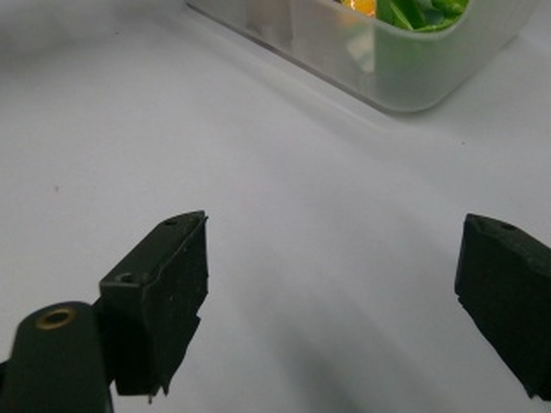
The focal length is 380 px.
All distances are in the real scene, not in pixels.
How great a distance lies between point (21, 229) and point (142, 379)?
0.146m

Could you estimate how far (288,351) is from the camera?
0.133 m

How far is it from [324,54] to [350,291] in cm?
12.8

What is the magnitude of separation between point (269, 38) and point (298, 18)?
0.038 metres

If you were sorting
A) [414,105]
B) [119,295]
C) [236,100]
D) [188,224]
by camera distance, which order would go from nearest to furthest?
1. [119,295]
2. [188,224]
3. [414,105]
4. [236,100]

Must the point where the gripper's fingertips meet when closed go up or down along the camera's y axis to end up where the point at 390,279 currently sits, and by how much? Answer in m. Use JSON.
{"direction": "down", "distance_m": 0.022}

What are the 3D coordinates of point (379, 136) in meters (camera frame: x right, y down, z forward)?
(0.054, -0.036, 0.190)

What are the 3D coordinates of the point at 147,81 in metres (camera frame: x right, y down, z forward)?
(-0.079, -0.078, 0.237)

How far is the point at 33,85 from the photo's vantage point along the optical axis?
0.810 ft

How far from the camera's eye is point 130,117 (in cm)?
21.8

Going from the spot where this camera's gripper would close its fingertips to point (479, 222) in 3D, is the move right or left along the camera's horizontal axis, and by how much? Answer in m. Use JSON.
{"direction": "right", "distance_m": 0.035}

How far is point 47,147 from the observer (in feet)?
0.692

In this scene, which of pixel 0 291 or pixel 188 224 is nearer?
pixel 188 224

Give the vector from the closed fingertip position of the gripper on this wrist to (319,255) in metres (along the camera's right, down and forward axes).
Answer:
(0.003, 0.014, 0.043)

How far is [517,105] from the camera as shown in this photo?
0.194 metres

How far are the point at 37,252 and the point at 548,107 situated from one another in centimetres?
26.3

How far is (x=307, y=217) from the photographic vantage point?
0.166m

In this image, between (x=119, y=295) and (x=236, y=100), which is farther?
(x=236, y=100)

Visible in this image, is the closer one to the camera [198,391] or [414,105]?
[198,391]

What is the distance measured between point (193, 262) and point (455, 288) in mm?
69

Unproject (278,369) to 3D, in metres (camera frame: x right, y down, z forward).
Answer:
(0.001, 0.057, 0.130)

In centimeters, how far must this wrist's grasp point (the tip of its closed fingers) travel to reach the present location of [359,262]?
4.6

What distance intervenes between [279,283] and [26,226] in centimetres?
12.4

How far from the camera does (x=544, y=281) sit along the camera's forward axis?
6.6 centimetres

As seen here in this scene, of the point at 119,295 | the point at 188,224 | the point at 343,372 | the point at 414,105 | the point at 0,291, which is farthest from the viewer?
the point at 414,105

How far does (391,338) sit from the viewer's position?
13.2 centimetres

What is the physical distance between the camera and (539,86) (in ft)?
0.659
